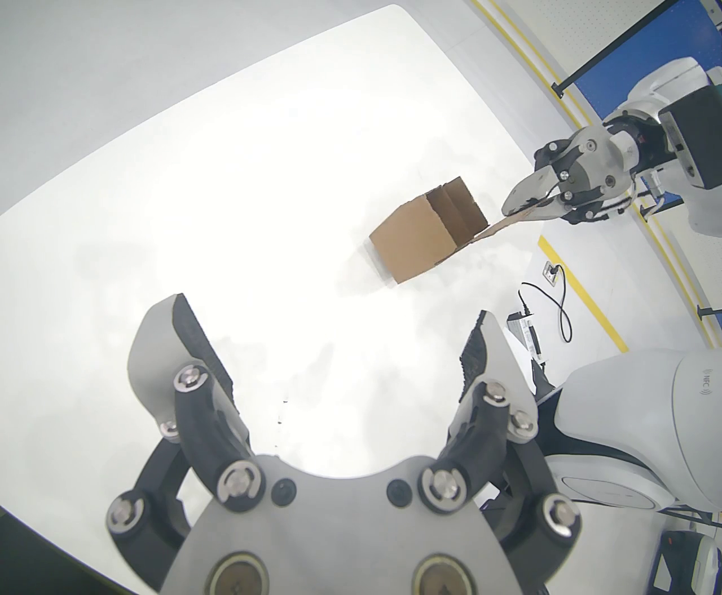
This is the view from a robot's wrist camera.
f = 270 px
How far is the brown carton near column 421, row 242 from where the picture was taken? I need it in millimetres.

330 millimetres

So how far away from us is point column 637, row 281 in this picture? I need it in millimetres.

2062 millimetres

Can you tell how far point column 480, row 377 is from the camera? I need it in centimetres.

8.6 centimetres

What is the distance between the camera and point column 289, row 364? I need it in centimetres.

31.6 centimetres

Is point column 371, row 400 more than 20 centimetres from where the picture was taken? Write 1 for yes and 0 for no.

1

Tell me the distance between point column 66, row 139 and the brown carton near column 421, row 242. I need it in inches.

45.5 inches

